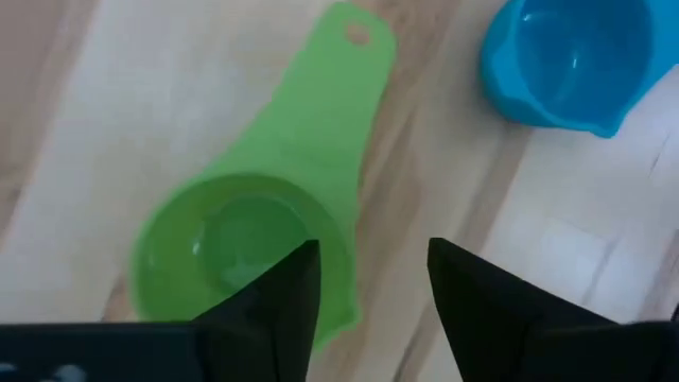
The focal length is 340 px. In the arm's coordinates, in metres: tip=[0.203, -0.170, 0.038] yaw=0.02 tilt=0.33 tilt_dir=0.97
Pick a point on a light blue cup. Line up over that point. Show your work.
Light blue cup: at (578, 54)
Spot straight below the gripper: (344, 227)
Error right in the picture ≈ 0.107 m
Error up in the picture ≈ 0.079 m
Picture right, in the arm's axes = (cos(yaw), sin(yaw)) = (cos(0.02), sin(0.02)) = (1.000, 0.020)
Picture up, in the arm's axes = (-sin(yaw), cos(yaw)) = (-0.020, 1.000)
Move = error right · picture right + error up · picture up = 0.107 · (1.000, 0.020) + 0.079 · (-0.020, 1.000) = (0.105, 0.081) m
New position = tip + move = (0.203, -0.170) + (0.105, 0.081) = (0.308, -0.089) m
Length of the move = √(0.105² + 0.081²) = 0.133 m
Lined up before moving (within 0.02 m)? 0.133 ≥ 0.02, so no
